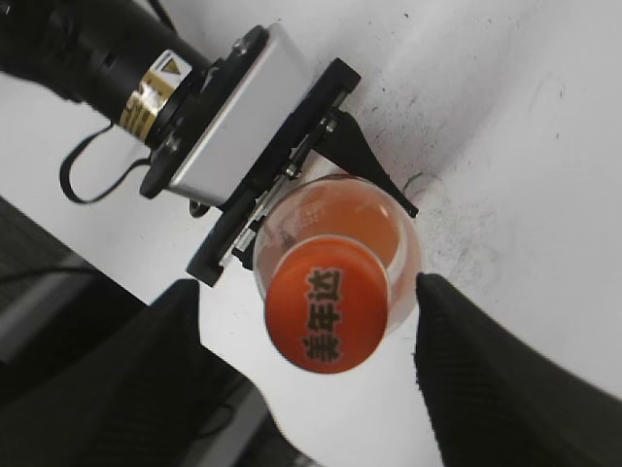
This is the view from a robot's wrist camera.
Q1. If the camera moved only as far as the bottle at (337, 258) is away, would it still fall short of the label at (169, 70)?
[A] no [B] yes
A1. B

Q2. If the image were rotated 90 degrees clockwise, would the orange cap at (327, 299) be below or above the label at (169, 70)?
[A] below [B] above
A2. A

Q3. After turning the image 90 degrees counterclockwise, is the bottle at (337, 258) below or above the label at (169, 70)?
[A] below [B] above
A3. B

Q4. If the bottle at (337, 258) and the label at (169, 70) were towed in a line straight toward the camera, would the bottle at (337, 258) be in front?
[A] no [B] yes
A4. B

